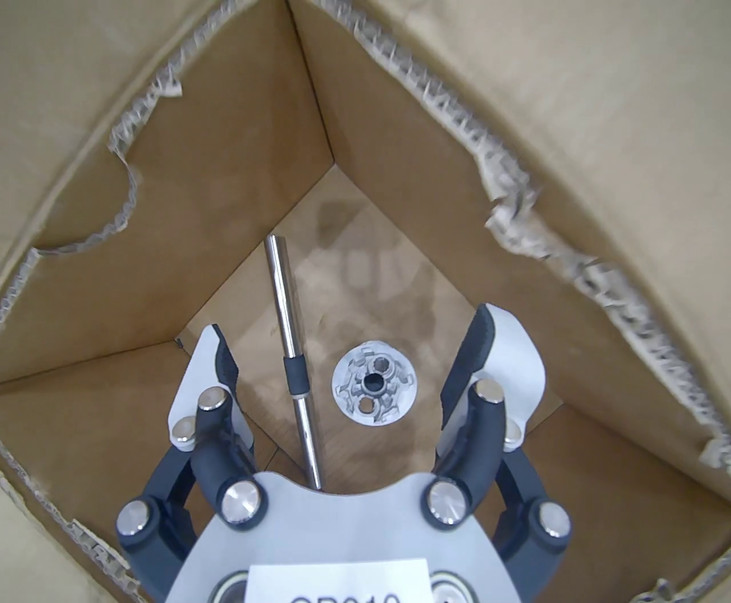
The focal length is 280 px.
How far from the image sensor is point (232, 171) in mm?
146

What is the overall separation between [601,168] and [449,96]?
0.162 ft

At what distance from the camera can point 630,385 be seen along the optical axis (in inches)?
4.52

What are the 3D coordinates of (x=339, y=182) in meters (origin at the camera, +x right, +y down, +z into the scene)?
(-0.013, -0.099, 0.231)

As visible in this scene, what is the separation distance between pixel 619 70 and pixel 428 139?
56 millimetres

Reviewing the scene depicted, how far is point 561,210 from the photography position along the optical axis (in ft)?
0.27

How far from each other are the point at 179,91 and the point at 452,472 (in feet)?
0.48

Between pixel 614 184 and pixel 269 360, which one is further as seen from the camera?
pixel 269 360

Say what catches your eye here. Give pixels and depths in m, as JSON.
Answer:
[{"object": "open cardboard box", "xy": [172, 171], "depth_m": 0.119}, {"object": "round grey cast disc", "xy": [373, 392], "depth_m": 0.225}]

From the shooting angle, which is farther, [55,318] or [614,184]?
[55,318]

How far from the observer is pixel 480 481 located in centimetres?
6.6

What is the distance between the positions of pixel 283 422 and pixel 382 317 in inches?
5.11

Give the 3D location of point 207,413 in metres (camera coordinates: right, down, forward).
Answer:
(-0.043, 0.032, 0.081)

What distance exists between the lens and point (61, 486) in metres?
0.12

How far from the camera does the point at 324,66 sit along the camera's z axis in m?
0.11

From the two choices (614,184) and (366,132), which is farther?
(366,132)

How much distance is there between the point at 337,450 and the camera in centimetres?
25.0

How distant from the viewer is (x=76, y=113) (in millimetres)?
82
